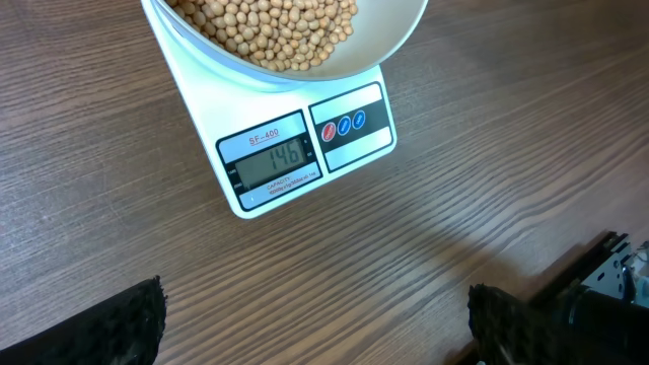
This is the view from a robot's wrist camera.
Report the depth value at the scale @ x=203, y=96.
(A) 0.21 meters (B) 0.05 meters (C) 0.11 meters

(A)

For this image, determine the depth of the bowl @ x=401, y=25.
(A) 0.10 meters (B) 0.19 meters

(B)

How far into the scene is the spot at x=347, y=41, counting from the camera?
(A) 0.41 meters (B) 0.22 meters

(B)

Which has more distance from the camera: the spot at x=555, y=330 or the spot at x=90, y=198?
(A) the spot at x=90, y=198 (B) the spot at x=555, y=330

(A)

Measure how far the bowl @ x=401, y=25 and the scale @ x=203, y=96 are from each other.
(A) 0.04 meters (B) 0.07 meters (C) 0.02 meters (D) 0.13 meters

(D)

